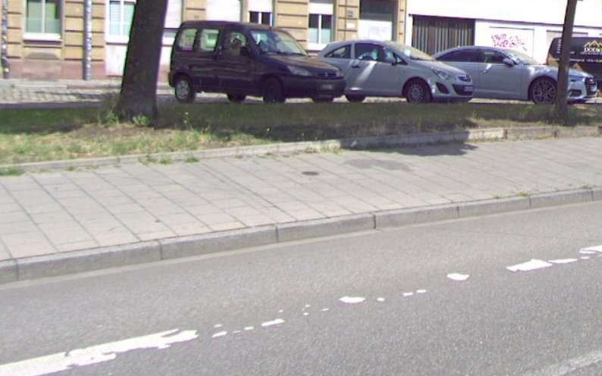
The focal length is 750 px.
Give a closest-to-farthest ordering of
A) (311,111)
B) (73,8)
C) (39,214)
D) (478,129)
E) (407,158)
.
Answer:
1. (39,214)
2. (407,158)
3. (478,129)
4. (311,111)
5. (73,8)

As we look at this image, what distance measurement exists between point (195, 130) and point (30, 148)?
6.55ft

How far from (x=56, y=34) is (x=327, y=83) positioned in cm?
1364

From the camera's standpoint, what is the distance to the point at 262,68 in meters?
15.2

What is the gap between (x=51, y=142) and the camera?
9456mm

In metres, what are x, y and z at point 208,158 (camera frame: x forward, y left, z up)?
(9.44, 1.07, 0.36)

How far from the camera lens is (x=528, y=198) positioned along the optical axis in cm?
804

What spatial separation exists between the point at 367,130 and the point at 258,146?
6.61ft

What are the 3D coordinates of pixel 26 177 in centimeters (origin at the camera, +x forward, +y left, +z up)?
(822, 269, 14)

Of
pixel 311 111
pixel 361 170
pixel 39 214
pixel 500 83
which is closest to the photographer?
pixel 39 214

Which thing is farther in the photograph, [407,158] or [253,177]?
[407,158]

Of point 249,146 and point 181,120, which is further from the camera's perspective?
point 181,120

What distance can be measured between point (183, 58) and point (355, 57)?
3.67m

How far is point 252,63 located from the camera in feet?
50.5

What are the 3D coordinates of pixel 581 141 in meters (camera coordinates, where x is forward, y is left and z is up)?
(11.64, -4.52, 0.68)

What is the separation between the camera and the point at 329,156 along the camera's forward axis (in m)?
9.65

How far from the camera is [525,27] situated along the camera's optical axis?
31430 millimetres

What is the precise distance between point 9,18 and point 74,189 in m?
19.0

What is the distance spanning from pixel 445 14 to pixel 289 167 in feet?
74.9

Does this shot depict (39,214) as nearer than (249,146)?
Yes

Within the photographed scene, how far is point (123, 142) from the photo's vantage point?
383 inches

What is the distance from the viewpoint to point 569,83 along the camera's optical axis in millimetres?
16327

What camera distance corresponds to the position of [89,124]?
33.9 ft
